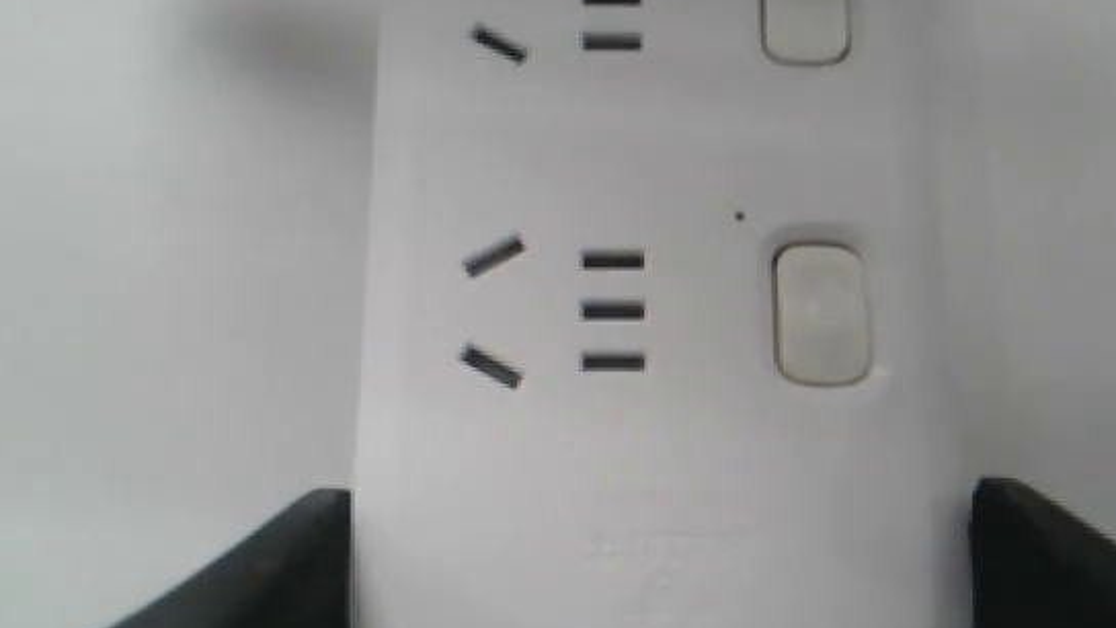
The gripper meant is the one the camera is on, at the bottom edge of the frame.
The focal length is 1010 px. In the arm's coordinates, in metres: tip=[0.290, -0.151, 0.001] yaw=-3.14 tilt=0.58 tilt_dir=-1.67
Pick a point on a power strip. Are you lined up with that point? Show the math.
Power strip: at (657, 581)
Spot straight below the gripper: (666, 599)
Gap right in the image ≈ -0.003 m
Gap up in the image ≈ 0.003 m
Image right, in the arm's axes = (cos(yaw), sin(yaw)) = (cos(-3.14), sin(-3.14)) = (-1.000, -0.002)
Image up, in the arm's axes = (-sin(yaw), cos(yaw)) = (0.002, -1.000)
Move = gap right × image right + gap up × image up = -0.003 × (-1.000, -0.002) + 0.003 × (0.002, -1.000) = (0.003, -0.003) m
Target = tip + move = (0.290, -0.151) + (0.003, -0.003) = (0.293, -0.154) m
Length of the move = √(0.003² + (-0.003)²) = 0.004 m
Lined up (within 0.02 m)? 0.004 < 0.02, so yes
